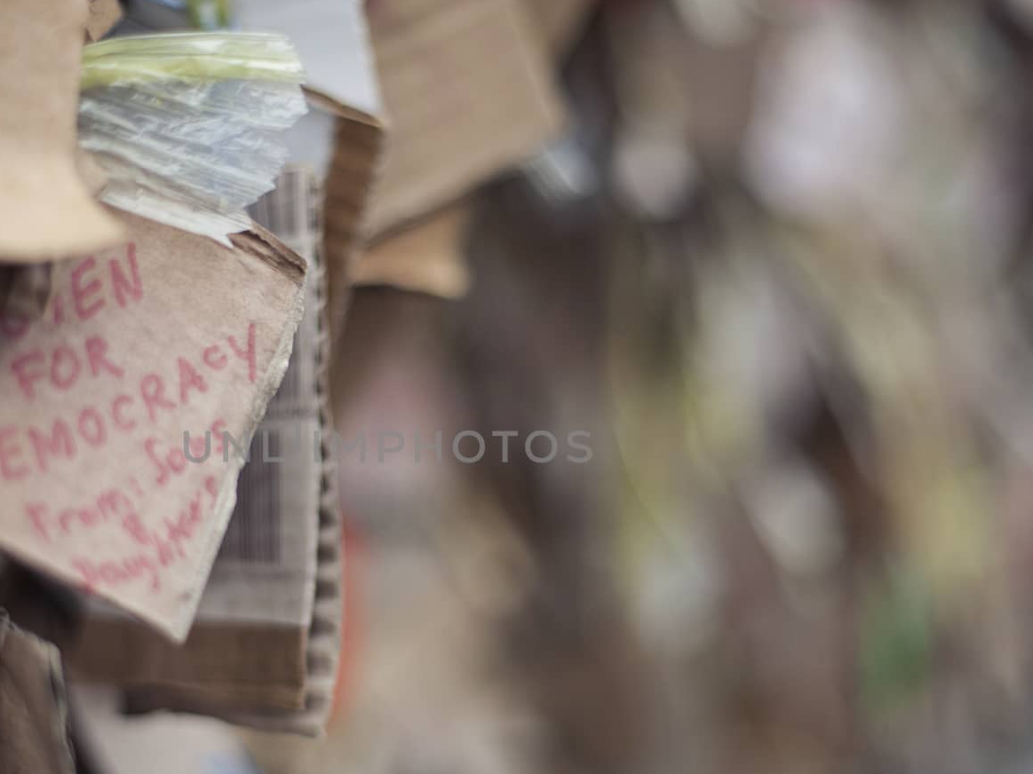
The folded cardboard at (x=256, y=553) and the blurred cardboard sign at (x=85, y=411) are 70 millimetres apart.
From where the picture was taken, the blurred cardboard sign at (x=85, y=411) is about 324 millimetres away.
